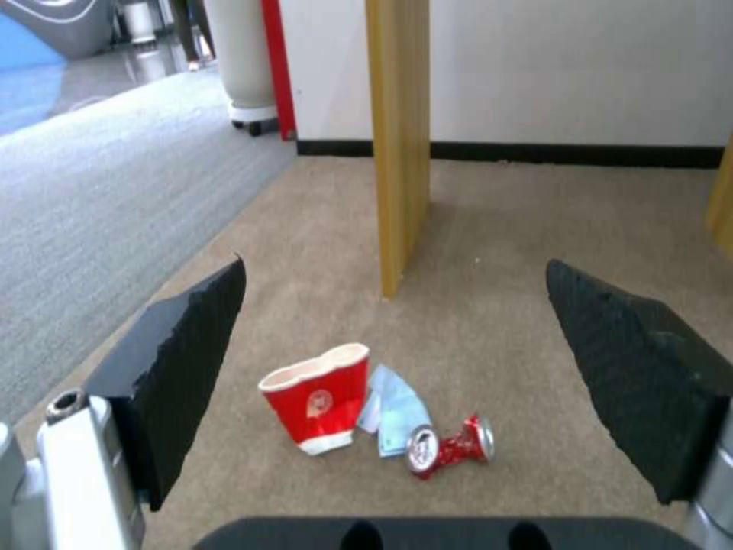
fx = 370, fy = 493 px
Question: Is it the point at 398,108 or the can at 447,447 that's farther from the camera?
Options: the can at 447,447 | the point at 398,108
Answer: the point at 398,108

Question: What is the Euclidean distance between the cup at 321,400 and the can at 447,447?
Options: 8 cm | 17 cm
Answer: 17 cm

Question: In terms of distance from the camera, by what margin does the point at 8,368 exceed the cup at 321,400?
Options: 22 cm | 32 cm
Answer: 22 cm

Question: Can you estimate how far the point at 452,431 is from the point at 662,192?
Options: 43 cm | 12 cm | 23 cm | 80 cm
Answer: 80 cm

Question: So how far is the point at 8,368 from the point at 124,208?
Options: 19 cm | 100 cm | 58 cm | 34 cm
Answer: 58 cm

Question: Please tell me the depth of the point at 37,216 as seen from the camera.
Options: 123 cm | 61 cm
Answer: 123 cm

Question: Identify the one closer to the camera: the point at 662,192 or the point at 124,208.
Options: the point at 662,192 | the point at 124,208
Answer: the point at 662,192

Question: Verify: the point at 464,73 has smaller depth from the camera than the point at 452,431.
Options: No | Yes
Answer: No

